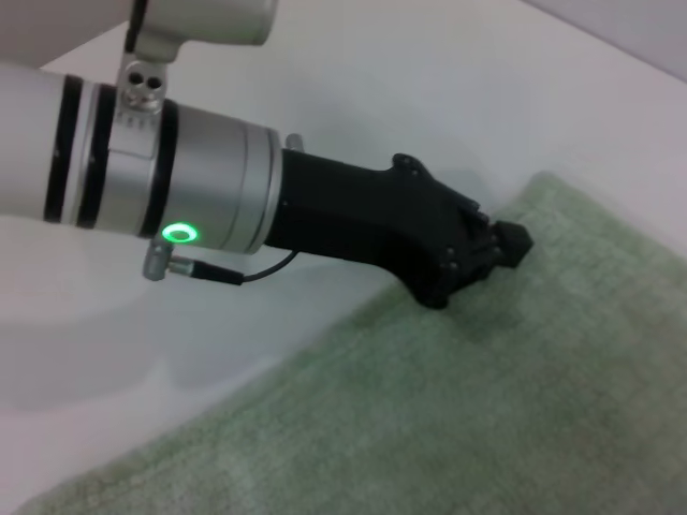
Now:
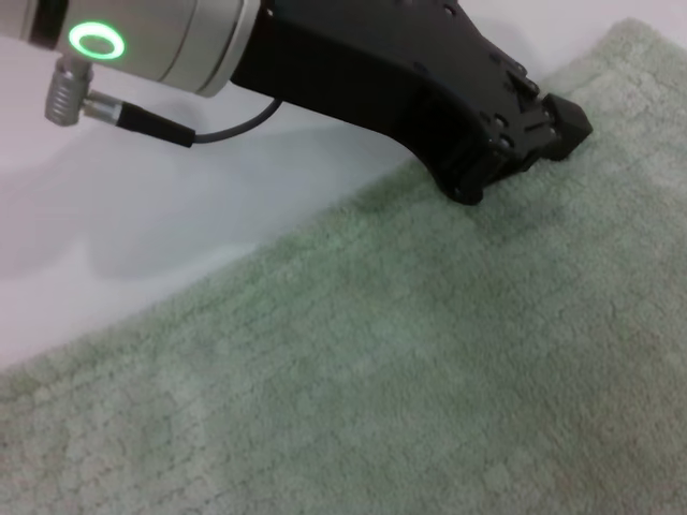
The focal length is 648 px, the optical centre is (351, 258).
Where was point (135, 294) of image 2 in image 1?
[197, 400]
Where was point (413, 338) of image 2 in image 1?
[399, 419]
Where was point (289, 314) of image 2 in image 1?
[309, 407]
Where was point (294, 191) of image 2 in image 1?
[309, 313]
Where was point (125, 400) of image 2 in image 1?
[194, 479]
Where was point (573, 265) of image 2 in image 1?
[511, 357]
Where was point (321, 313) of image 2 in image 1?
[332, 405]
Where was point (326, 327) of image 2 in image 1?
[336, 415]
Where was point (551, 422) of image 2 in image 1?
[498, 473]
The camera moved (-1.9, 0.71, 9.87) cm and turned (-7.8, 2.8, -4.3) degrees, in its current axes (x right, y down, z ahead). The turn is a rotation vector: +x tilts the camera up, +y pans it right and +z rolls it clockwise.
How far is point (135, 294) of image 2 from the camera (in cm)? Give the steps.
Same point in image 1: (197, 400)
Lens distortion: small
With the camera's turn undone = (197, 400) rotated by (7.8, -2.8, 4.3) degrees = (159, 298)
Parallax in x = 159 - 135 = 24 px
Pixels from centre = 159 - 351 = -192 px
Depth = (focal length * move right - pixels from centre * move ahead) / parallax = (648 * (-1.9) - (-192) * 9.87) / 24 = (-1231.2 - (-1895.04)) / 24 = 663.84 / 24 = 27.7 cm
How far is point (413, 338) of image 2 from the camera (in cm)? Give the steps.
Same point in image 1: (399, 419)
Lens distortion: small
With the camera's turn undone = (399, 419) rotated by (7.8, -2.8, 4.3) degrees = (358, 330)
Parallax in x = 358 - 413 = -55 px
Pixels from centre = 358 - 351 = 7 px
Depth = (focal length * move right - pixels from centre * move ahead) / parallax = (648 * (-1.9) - 7 * 9.87) / (-55) = (-1231.2 - 69.09) / (-55) = -1300.29 / (-55) = 23.6 cm
